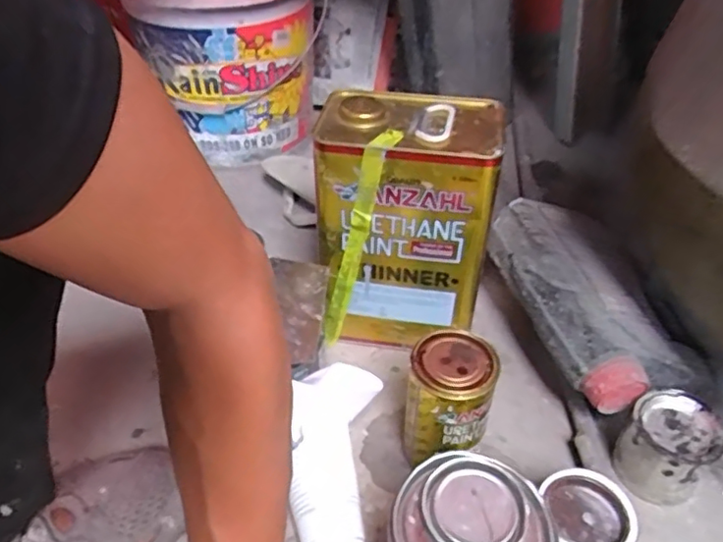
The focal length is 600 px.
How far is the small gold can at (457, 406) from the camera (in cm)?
52.3
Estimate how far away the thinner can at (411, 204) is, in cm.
61.1
